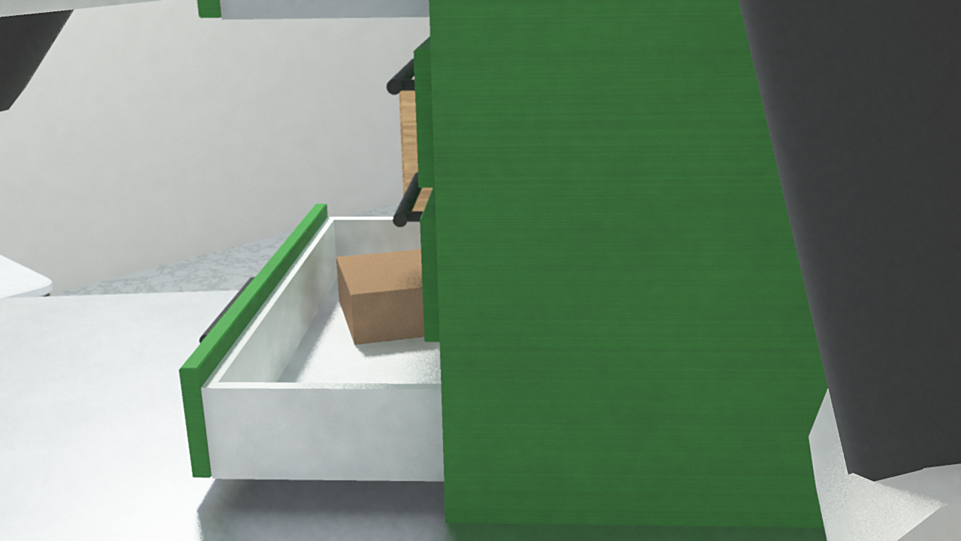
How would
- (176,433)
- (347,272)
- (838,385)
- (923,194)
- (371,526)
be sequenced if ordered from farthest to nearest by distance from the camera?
1. (347,272)
2. (176,433)
3. (371,526)
4. (838,385)
5. (923,194)

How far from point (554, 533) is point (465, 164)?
0.230m

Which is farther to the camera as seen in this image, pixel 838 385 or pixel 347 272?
pixel 347 272

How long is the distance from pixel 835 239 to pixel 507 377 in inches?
13.16

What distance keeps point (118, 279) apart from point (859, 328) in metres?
3.764

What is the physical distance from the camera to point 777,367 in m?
0.542

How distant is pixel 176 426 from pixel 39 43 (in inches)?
19.17

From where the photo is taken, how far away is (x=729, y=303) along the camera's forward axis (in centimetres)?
53.1

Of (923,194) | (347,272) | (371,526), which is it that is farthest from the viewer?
(347,272)

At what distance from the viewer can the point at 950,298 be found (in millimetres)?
221

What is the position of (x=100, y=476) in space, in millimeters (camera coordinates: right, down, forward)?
(-258, 140, 644)

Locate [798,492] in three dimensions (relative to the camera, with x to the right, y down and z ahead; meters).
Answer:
(0.190, 0.133, 0.568)

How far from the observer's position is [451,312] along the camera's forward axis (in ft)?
1.774

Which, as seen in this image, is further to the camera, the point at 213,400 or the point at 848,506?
the point at 213,400

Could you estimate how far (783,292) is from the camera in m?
0.528

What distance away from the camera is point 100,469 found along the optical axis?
0.653 m

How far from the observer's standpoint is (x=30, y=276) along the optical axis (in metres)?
2.298

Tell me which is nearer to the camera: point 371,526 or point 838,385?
point 838,385

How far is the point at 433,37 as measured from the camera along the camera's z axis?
49.2 cm

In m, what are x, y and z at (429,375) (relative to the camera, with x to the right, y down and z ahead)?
(-0.041, 0.083, 0.748)

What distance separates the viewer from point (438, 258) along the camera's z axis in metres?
0.531

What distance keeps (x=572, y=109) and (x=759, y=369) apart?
185 mm

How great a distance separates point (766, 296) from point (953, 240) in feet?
1.041
